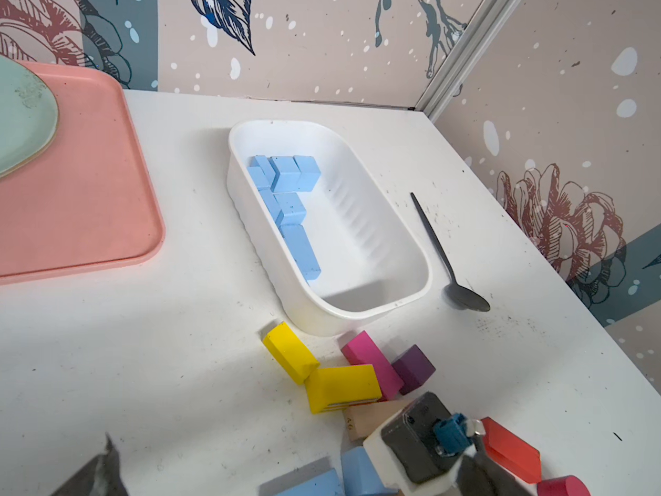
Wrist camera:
- If the gripper were directly over the purple block at 414,368 but should be over the blue cube at 291,208, which way should it shift to correct the error, right or left?
A. left
B. right
- A.
- A caption banner slides in from one edge of the photo. From which edge, top or bottom, must it come to cover the purple block at 414,368 before the blue cube at 291,208?
A. bottom
B. top
- A.
- Reading the image from right to left, which do you come to first, the purple block at 414,368 or the blue cube at 291,208?
A. the blue cube
B. the purple block
- B.
